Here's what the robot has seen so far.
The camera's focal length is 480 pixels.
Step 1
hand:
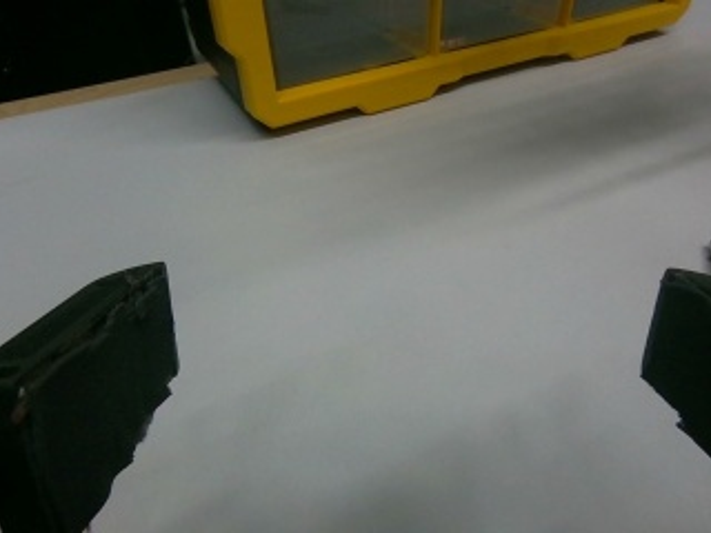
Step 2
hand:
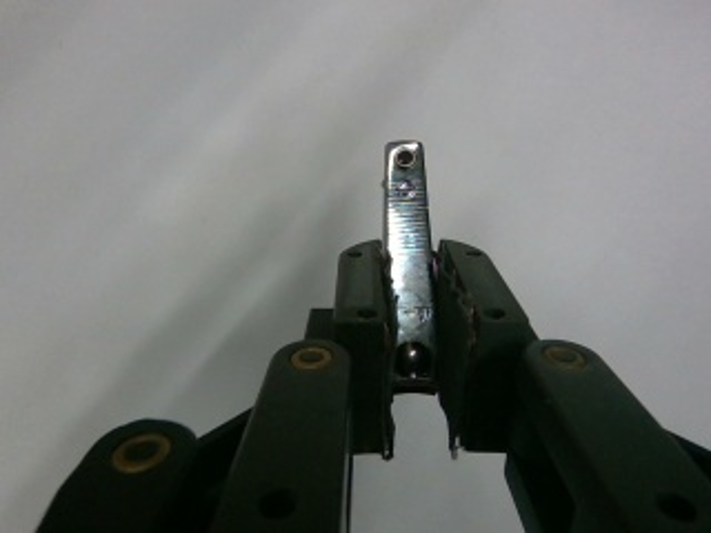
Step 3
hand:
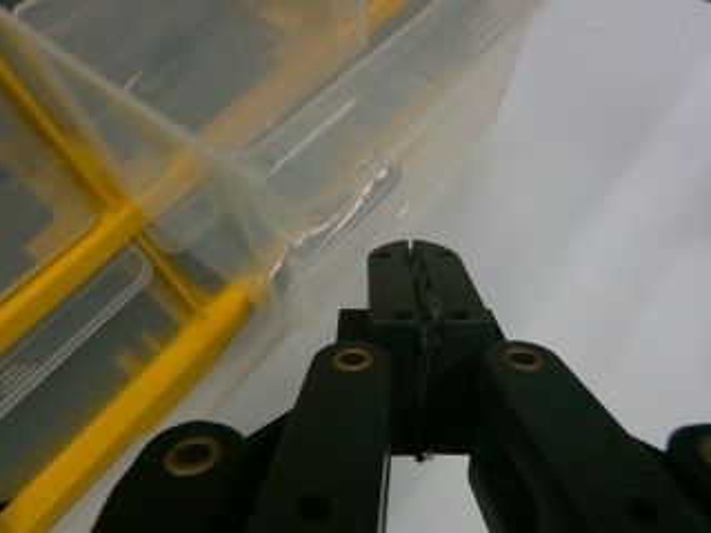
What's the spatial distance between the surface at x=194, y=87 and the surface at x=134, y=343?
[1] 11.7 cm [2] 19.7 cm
[1]
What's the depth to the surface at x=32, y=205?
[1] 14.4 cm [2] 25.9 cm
[1]
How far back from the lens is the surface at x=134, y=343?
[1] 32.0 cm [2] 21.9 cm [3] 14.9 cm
[2]
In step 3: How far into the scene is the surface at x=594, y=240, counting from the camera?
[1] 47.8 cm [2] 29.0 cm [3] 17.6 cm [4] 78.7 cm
[2]
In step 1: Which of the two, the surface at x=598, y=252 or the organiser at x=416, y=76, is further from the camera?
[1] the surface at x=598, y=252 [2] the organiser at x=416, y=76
[2]
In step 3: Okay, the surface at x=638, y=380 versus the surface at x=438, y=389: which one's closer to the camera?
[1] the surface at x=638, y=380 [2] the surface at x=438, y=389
[2]
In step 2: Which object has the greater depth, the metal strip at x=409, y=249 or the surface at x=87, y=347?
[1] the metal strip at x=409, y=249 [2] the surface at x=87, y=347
[2]
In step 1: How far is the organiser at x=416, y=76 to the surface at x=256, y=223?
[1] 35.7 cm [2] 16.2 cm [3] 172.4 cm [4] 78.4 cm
[2]
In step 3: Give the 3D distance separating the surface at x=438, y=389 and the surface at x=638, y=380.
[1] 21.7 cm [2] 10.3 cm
[1]
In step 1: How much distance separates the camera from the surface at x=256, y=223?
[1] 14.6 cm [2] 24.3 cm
[2]
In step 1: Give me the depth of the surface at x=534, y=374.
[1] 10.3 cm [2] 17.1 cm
[2]
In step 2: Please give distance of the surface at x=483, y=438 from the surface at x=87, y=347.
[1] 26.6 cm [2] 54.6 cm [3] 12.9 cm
[3]
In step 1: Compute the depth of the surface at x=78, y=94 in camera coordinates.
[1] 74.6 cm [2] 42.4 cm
[2]
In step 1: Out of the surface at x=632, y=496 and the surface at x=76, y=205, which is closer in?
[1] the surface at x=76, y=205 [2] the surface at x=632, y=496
[2]
